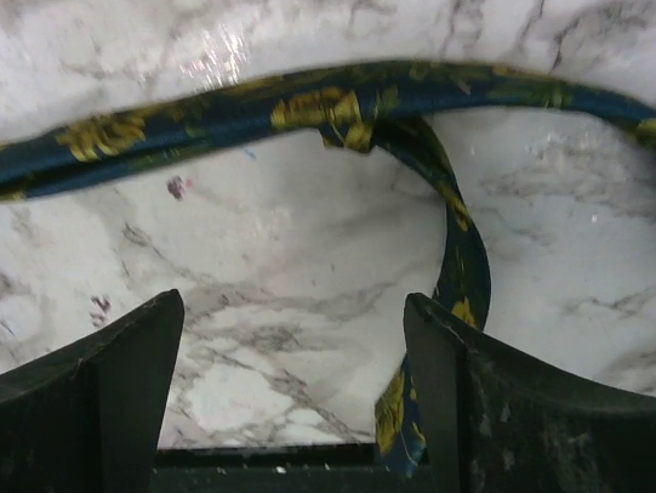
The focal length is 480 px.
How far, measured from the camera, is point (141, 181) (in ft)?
0.65

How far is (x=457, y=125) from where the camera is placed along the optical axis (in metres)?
0.16

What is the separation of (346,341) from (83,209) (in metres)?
0.13

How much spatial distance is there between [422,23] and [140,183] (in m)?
0.13

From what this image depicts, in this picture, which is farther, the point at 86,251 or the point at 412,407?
the point at 86,251

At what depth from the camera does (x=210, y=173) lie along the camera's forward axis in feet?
0.62

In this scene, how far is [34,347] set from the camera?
0.830 feet

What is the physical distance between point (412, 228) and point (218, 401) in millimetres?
135

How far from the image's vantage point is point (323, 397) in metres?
0.22

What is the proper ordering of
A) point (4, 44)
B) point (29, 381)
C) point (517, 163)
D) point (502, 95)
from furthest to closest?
point (4, 44) > point (517, 163) > point (502, 95) > point (29, 381)

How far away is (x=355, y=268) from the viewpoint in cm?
19.4

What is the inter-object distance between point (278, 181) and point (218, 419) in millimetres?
135

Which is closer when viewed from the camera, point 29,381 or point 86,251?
point 29,381

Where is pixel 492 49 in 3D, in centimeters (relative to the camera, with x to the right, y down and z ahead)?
(5.3, -6.3, 15.2)

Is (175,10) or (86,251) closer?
(175,10)

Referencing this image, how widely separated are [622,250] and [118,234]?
0.667ft

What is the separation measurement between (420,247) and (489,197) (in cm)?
3.1

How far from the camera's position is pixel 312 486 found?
250 millimetres

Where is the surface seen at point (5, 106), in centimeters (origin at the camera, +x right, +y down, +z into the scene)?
(-13.9, -6.0, 19.7)

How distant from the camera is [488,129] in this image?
0.533 ft

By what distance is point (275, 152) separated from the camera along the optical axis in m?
0.18

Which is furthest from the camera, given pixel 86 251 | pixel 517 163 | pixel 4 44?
pixel 86 251

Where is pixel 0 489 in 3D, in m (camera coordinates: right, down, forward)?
(-0.044, 0.033, 0.062)
